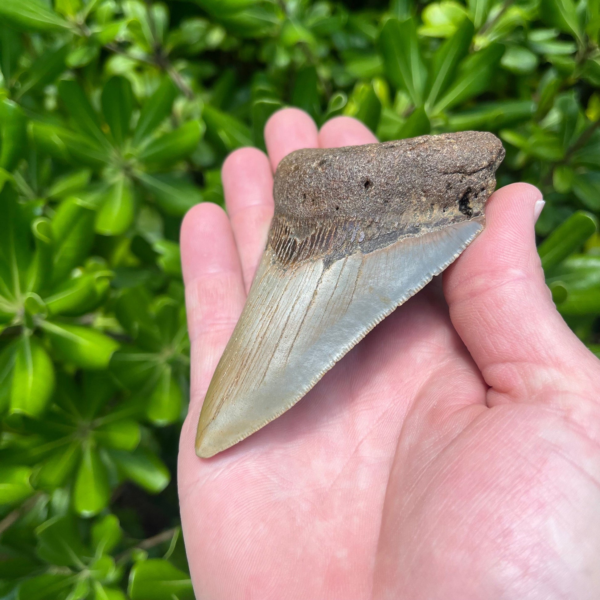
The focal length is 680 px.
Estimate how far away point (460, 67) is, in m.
0.30
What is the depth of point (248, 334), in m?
0.26
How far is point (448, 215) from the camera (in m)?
0.25
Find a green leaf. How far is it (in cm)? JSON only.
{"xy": [449, 60], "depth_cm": 29.9}
